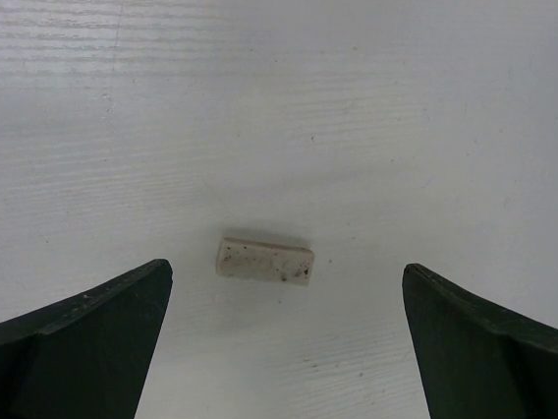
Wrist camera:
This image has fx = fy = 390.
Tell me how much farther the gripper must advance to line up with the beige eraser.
37 millimetres ahead.
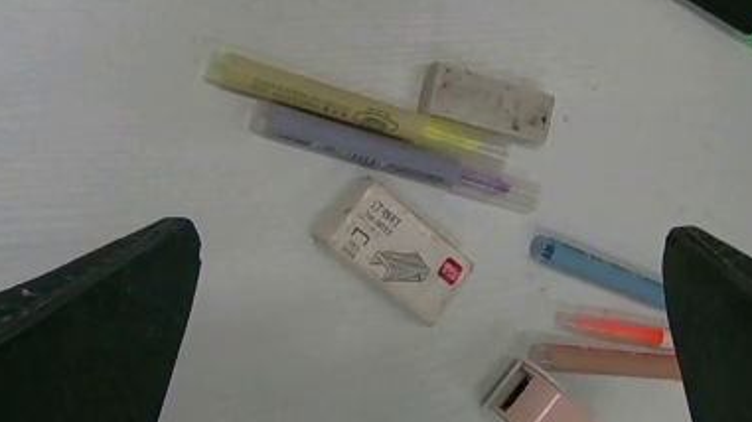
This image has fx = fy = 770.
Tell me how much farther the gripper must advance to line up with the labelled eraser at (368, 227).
73 millimetres ahead.
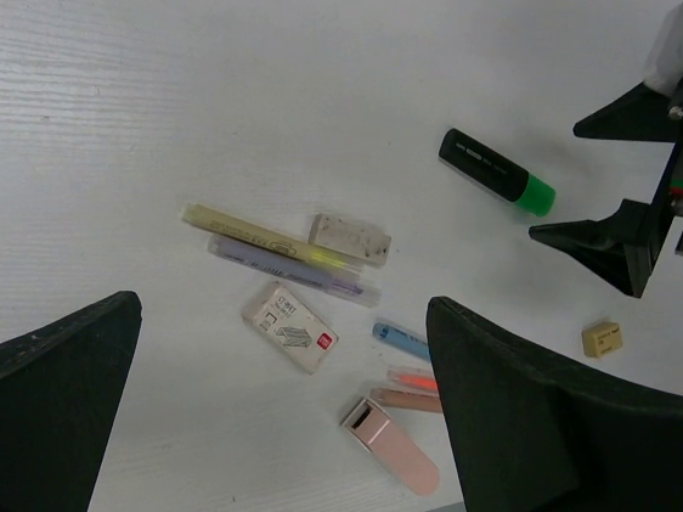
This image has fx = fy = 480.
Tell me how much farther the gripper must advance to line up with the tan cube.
114 millimetres ahead.
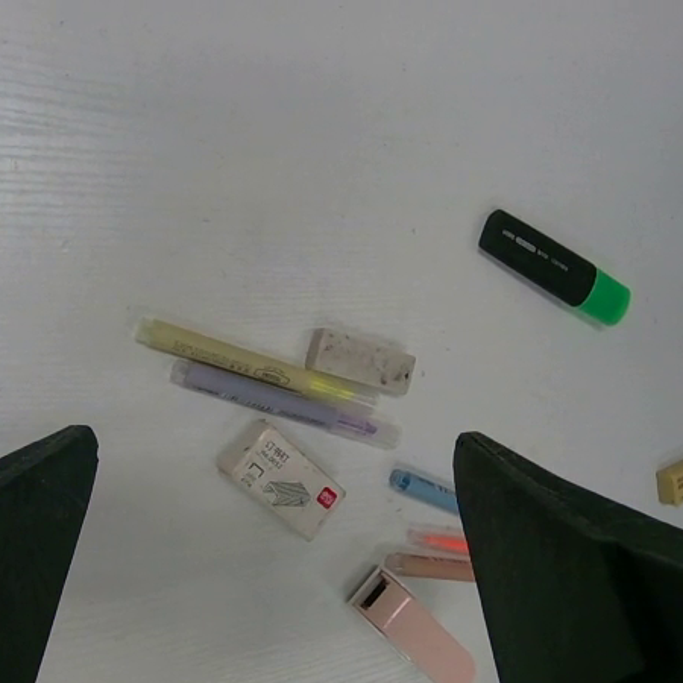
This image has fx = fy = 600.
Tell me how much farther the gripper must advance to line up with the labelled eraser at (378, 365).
106 millimetres ahead.
